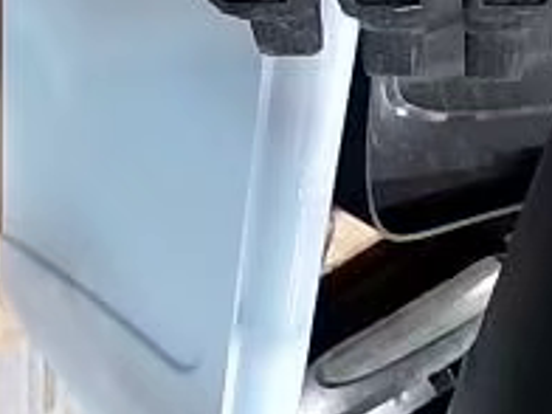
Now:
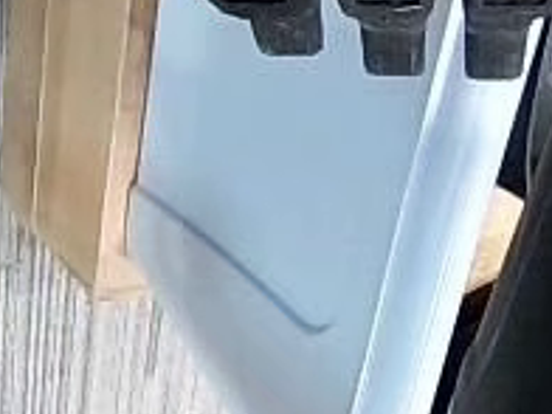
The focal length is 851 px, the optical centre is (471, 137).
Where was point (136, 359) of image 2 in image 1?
[33, 395]
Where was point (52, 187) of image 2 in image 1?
out of view
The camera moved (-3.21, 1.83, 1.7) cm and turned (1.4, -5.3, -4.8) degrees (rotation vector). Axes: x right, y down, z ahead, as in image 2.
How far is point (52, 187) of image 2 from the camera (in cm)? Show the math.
Same point in image 1: out of view, so can't triangulate
Estimated depth ~ 60.3 cm
